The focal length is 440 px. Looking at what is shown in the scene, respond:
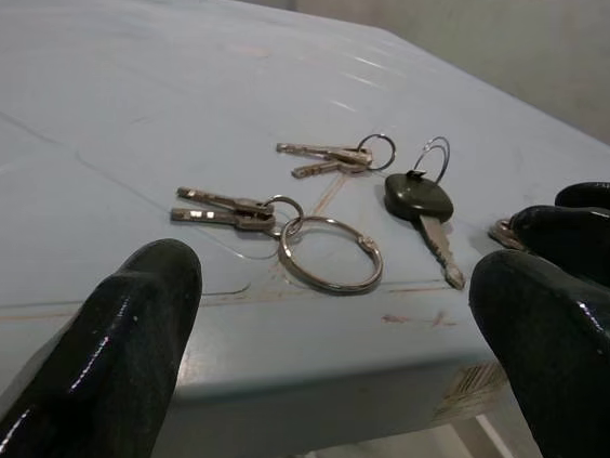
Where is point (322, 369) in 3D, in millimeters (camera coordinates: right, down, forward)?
(5, 41, 130)

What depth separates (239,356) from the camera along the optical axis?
0.126 m

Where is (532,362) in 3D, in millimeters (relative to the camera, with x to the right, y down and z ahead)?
(41, 24, 79)

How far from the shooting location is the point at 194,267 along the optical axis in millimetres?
97

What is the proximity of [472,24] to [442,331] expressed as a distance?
0.940m

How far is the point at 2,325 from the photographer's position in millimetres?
117

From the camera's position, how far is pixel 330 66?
0.481 meters

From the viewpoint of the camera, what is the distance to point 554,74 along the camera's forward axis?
0.822m

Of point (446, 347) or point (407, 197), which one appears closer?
point (446, 347)

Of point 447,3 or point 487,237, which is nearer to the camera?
point 487,237

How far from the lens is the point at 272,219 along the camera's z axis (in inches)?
7.17

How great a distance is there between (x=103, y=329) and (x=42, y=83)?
10.11 inches

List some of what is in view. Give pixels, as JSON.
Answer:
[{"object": "big open ring", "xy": [330, 254]}]

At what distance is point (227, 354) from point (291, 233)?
0.221 feet

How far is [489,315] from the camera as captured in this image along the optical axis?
96mm

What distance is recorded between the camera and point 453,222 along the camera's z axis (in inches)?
8.92

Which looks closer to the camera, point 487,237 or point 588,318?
point 588,318

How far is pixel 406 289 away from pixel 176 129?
158 millimetres
